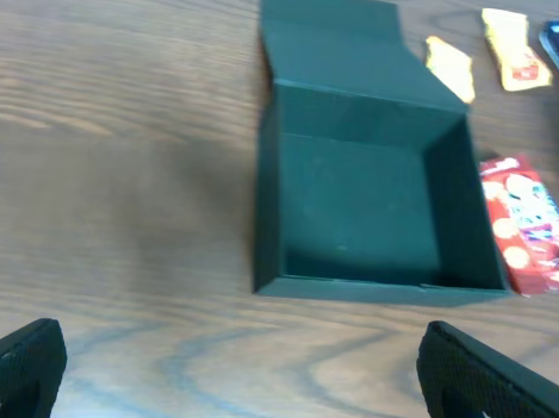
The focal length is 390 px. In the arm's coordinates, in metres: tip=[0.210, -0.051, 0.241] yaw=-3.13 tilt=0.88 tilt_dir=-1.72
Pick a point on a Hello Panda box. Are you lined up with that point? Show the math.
Hello Panda box: at (547, 262)
Spot straight below the gripper: (181, 362)
Error right in the picture ≈ 0.346 m
Error up in the picture ≈ 0.091 m
Picture right, in the arm's axes = (cos(yaw), sin(yaw)) = (cos(-3.13), sin(-3.13)) = (-1.000, -0.012)
Picture up, in the arm's axes = (-sin(yaw), cos(yaw)) = (0.012, -1.000)
Move = error right × picture right + error up × picture up = 0.346 × (-1.000, -0.012) + 0.091 × (0.012, -1.000) = (-0.345, -0.095) m
New position = tip + move = (0.210, -0.051) + (-0.345, -0.095) = (-0.135, -0.146) m
Length of the move = √((-0.345)² + (-0.095)²) = 0.358 m
Lined up (within 0.02 m)? 0.358 ≥ 0.02, so no
